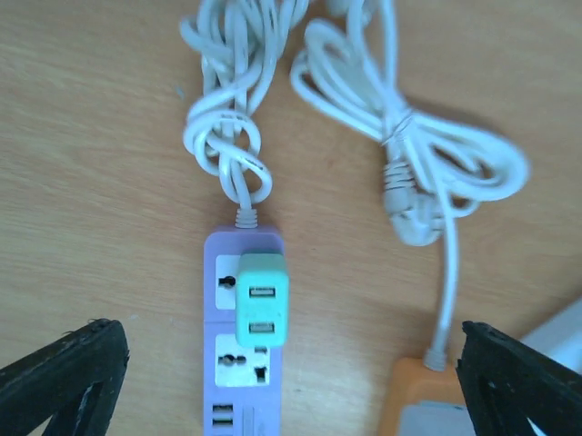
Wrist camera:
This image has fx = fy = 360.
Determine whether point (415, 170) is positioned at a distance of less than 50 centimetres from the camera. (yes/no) Yes.
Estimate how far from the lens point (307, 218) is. Roughly 24.6 centimetres.
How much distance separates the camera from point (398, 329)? Roughly 25.8 centimetres.
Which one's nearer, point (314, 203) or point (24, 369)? Point (24, 369).
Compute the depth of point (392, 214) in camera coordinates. Roughly 22.5 centimetres.
